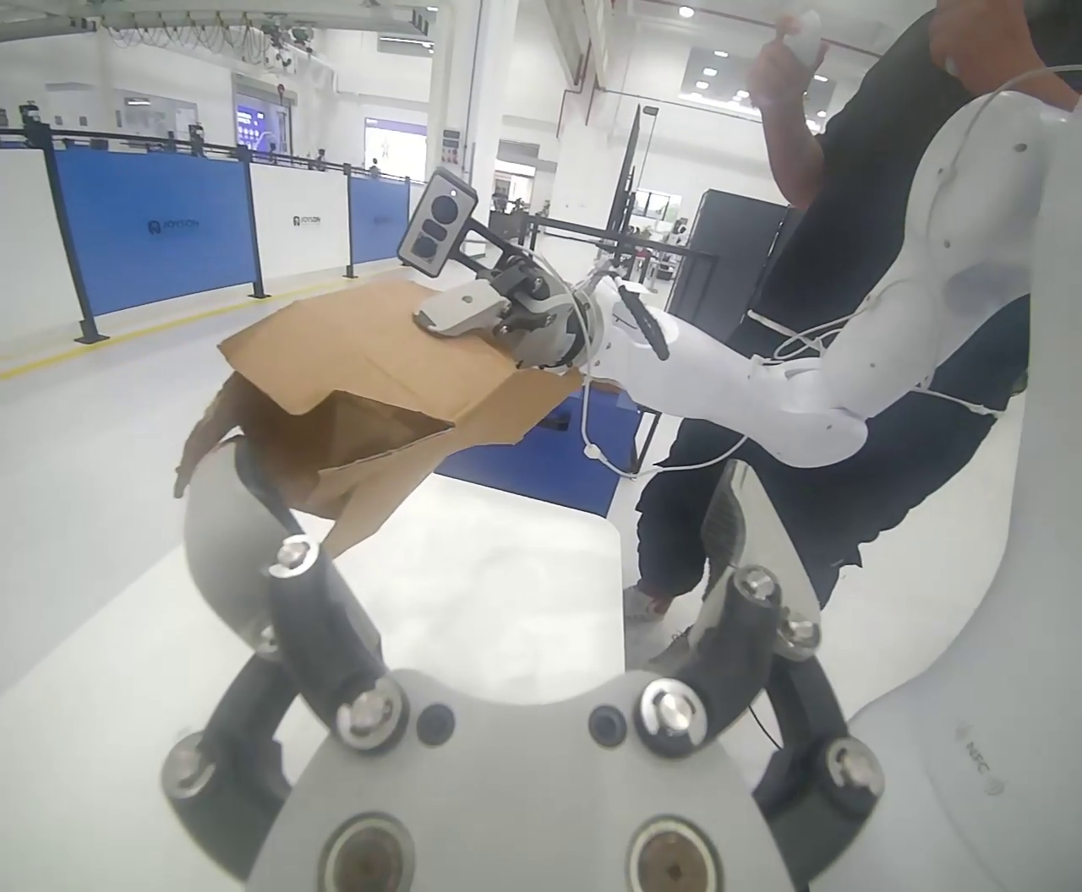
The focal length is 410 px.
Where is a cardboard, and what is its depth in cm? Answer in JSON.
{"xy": [351, 404], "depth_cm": 14.0}
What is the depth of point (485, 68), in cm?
505.8
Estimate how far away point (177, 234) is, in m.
2.681
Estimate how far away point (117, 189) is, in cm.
223.1
